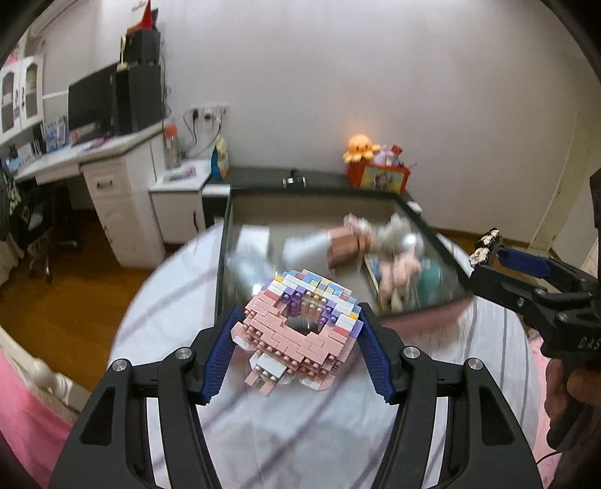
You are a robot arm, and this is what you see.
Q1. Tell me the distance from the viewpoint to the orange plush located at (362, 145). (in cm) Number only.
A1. 111.3

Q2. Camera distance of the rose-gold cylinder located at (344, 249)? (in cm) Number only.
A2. 27.0

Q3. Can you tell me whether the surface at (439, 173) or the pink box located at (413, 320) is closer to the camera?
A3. pink box located at (413, 320)

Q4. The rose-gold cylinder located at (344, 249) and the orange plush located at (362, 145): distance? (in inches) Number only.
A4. 41.4

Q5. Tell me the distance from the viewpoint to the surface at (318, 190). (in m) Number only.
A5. 0.353

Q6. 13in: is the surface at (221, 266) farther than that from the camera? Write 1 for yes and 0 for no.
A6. 0

